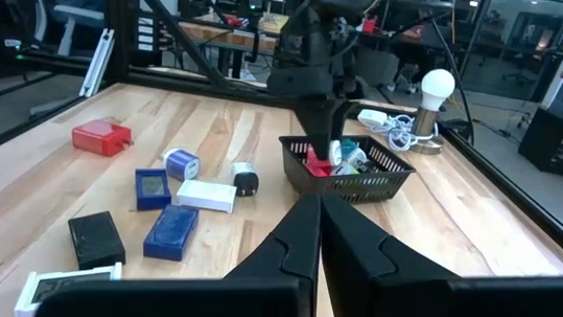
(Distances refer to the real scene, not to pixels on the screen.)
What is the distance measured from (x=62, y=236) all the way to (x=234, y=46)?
1560 millimetres

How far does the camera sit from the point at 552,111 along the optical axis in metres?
3.009

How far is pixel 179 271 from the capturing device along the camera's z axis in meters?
0.301

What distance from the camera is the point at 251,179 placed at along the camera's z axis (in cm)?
41.7

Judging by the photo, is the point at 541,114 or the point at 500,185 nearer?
the point at 500,185

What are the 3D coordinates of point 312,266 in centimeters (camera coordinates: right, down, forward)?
(0.6, 2.0, 6.3)

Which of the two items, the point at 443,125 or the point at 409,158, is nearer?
the point at 409,158

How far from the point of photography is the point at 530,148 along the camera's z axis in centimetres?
317.2

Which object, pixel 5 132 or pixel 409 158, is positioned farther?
pixel 409 158

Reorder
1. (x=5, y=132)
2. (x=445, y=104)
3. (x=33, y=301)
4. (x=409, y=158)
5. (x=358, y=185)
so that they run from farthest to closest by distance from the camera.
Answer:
(x=445, y=104)
(x=409, y=158)
(x=5, y=132)
(x=358, y=185)
(x=33, y=301)

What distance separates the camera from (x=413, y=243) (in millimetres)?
386

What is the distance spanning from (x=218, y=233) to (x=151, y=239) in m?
0.069

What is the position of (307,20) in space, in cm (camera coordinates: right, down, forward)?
(2.9, -15.1, 37.1)

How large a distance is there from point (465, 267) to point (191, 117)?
1.604 feet

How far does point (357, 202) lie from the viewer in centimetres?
43.1

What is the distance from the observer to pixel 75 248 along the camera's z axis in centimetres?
28.8

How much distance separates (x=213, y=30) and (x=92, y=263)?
170.9cm

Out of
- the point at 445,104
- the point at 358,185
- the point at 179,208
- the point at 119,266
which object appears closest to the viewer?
the point at 119,266

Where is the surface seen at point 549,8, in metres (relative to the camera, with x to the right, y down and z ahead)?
(3.099, -1.724, 3.747)

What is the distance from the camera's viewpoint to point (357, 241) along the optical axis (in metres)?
0.072

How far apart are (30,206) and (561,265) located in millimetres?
588

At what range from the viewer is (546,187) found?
268.8cm

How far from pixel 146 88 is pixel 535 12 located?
15.581 feet
